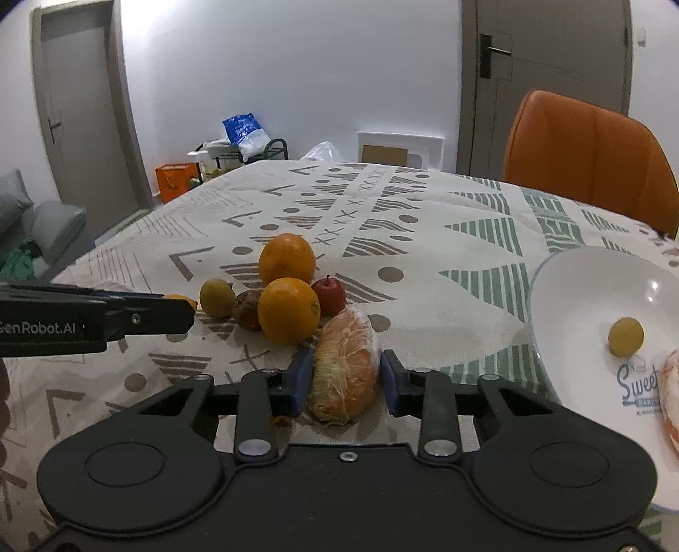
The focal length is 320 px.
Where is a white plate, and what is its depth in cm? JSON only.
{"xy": [581, 290], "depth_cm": 18.1}
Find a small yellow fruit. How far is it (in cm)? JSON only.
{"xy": [217, 297], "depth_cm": 20.0}
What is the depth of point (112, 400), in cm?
14.8
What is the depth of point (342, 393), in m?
0.139
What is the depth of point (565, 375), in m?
0.144
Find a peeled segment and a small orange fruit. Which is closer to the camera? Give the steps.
Peeled segment: at (347, 351), depth ≈ 13.9 cm
Small orange fruit: at (288, 309), depth ≈ 17.2 cm
Comparison: 13.9 < 17.2
Closer: peeled segment
